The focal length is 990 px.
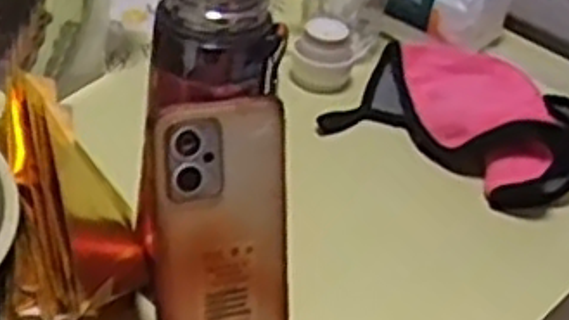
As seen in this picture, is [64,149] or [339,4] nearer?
[64,149]

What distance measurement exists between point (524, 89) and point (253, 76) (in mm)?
372

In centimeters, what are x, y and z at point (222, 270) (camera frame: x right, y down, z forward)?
(-3.3, 5.8, 52.1)

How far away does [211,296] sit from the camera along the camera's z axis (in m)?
0.523

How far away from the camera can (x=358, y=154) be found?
77.5 cm

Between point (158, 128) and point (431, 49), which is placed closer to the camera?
point (158, 128)

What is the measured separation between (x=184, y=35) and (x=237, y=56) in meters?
0.030

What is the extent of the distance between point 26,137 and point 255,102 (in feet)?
0.514

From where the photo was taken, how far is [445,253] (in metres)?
0.749

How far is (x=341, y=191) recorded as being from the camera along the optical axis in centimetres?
77.7

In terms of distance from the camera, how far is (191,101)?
0.512 meters

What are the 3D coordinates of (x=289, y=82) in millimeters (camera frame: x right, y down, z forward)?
(4, -65, 830)

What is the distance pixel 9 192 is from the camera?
0.551m

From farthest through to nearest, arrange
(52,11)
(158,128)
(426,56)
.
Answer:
(426,56) → (52,11) → (158,128)

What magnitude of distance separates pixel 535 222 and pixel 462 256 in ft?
0.201

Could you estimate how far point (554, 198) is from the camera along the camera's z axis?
74.0 centimetres

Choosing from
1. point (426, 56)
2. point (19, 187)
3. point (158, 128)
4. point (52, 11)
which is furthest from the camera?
point (426, 56)

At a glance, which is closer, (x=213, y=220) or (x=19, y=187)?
(x=213, y=220)

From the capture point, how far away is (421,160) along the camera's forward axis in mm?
762

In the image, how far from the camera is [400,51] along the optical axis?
2.763 ft

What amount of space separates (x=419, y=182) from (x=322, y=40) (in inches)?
5.68

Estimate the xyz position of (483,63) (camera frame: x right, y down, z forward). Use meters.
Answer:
(0.170, -0.083, 0.857)

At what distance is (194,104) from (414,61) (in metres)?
0.401
